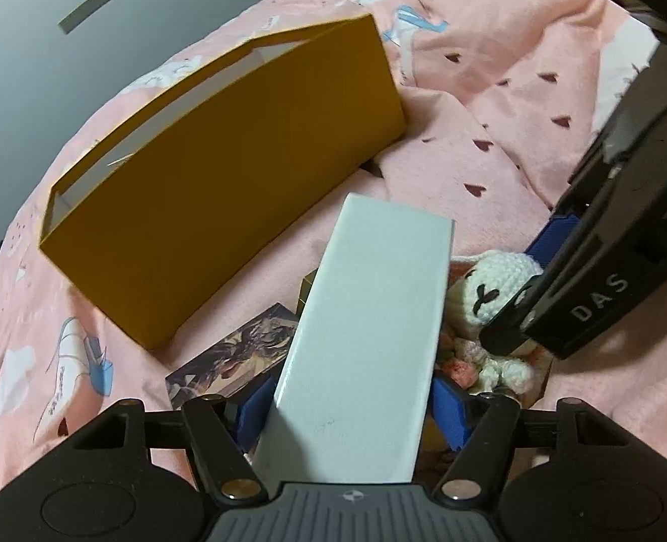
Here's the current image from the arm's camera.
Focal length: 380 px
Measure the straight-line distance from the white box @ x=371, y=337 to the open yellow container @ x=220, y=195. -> ~15.8 centimeters
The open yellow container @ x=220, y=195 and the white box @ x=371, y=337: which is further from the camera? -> the open yellow container
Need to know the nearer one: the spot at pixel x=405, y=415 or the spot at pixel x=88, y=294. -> the spot at pixel x=405, y=415
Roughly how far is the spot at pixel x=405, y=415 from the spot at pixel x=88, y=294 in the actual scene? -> ~20.6 centimeters
